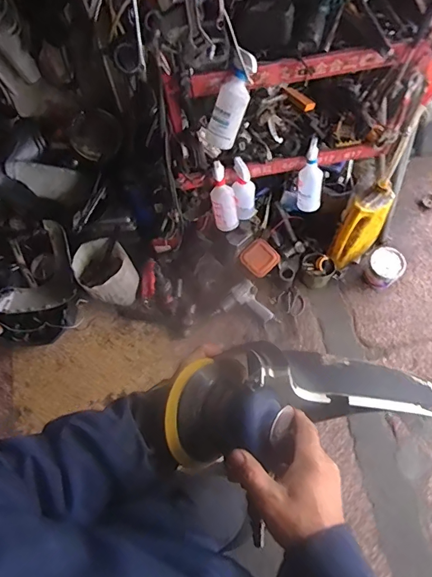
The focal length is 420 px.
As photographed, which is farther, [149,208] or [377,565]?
[149,208]

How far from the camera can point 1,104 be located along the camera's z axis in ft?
4.324

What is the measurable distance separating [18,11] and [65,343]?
1024 millimetres

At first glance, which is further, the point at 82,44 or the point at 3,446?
the point at 82,44

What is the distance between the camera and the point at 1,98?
129.8cm

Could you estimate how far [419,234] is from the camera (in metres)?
1.689

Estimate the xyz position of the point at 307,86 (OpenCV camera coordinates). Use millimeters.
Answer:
(289, -640, 1353)

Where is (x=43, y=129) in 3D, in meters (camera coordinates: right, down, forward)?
(-0.618, -0.568, 1.540)

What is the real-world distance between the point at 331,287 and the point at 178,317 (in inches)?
23.18

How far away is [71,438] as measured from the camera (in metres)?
0.425

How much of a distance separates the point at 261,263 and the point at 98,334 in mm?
657

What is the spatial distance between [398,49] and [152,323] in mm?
1116

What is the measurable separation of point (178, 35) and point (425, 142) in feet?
4.481

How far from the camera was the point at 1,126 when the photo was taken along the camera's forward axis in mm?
1411

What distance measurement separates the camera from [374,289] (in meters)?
1.596

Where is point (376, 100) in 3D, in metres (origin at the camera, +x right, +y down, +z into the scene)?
(0.494, -0.578, 1.307)

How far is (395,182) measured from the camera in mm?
1516

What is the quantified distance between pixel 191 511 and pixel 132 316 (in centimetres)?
108.9

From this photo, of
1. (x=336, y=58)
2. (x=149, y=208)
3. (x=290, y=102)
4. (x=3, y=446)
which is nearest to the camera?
(x=3, y=446)

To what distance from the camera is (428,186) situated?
5.848ft

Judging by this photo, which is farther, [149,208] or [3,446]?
[149,208]

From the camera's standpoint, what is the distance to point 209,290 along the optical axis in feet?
5.164

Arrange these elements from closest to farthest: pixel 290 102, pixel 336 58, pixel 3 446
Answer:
1. pixel 3 446
2. pixel 336 58
3. pixel 290 102
